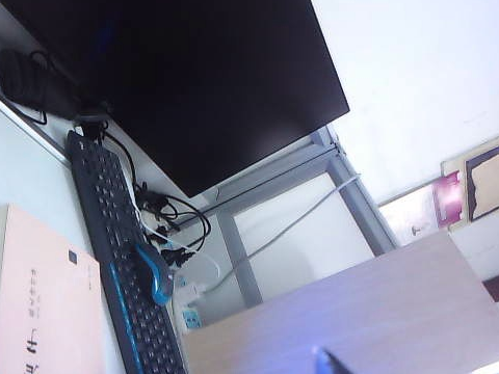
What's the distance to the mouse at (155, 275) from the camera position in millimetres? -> 665 mm.
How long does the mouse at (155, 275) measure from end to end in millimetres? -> 86 mm.
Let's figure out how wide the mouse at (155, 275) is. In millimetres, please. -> 48 mm.
